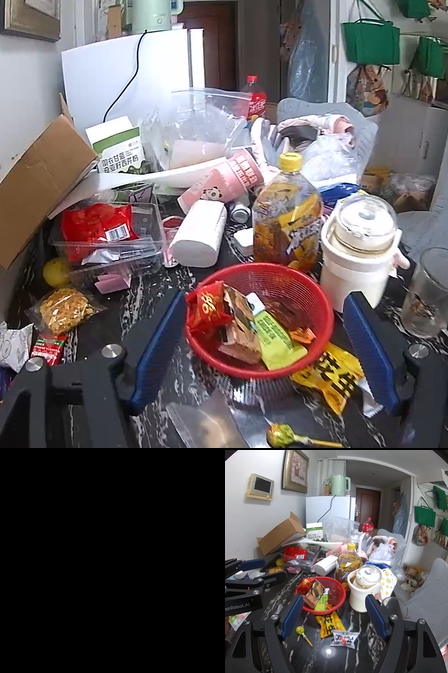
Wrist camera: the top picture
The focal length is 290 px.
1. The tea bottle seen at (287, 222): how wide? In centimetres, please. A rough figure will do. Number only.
10
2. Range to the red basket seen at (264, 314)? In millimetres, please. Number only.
373
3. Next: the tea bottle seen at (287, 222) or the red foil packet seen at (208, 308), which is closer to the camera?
red foil packet
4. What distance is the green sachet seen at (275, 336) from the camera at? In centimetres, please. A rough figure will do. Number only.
34
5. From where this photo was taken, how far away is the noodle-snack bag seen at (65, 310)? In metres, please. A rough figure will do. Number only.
0.34
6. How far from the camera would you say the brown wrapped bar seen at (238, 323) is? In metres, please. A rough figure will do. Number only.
0.32
